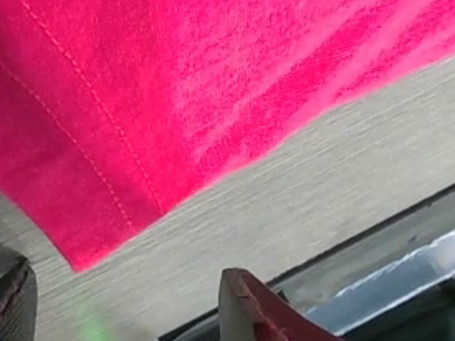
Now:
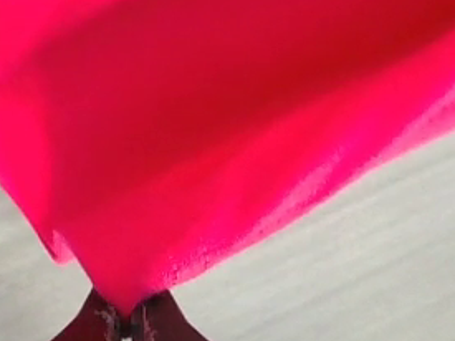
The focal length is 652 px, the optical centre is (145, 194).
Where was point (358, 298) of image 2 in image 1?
[421, 91]
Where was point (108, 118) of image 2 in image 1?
out of view
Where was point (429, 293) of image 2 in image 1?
out of view
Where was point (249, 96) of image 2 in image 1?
out of view
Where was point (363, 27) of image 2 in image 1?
out of view
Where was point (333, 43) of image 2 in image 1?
out of view
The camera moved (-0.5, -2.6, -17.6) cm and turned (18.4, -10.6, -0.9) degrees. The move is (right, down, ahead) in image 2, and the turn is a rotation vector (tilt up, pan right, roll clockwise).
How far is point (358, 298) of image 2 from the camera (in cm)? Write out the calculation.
In image 1: (421, 91)
Lens distortion: small
Corrected for the turn = (421, 91) rotated by (-18.4, 10.6, 0.9) degrees = (579, 309)
Shift in x = 579 - 358 = 221 px
Pixels from centre = 579 - 145 = 434 px
Depth = (focal length * move right - pixels from centre * move ahead) / shift = (652 * (-0.5) - 434 * (-17.6)) / 221 = (-326 - (-7638.4)) / 221 = 7312.4 / 221 = 33.1 cm
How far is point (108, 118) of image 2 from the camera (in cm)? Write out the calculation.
In image 1: out of view, so can't triangulate
Estimated depth ~ 18.2 cm
